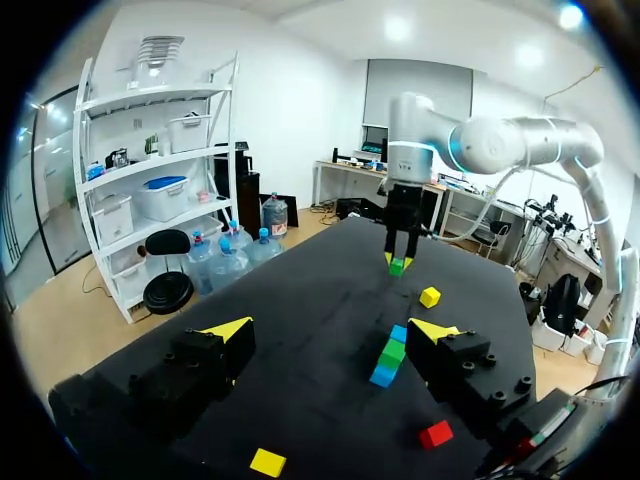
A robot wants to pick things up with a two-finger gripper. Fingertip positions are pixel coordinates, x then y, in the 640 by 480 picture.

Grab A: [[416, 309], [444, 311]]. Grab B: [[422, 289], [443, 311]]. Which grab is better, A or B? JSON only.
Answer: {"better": "B", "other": "slips"}

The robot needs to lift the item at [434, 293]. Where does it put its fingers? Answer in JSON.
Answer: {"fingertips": [[414, 299], [440, 302]]}

